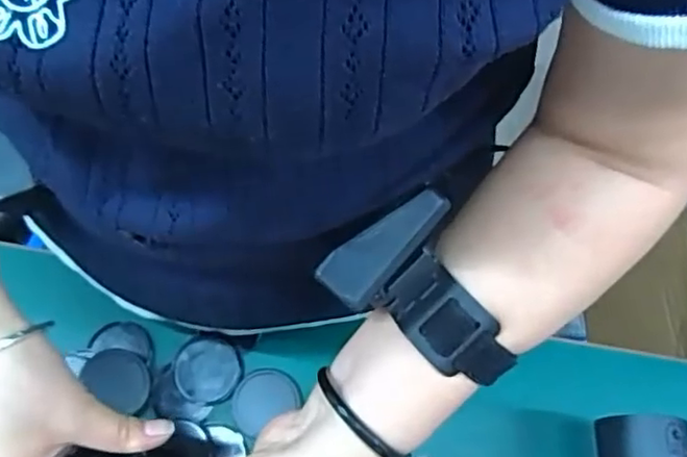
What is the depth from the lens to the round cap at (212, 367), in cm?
49.4
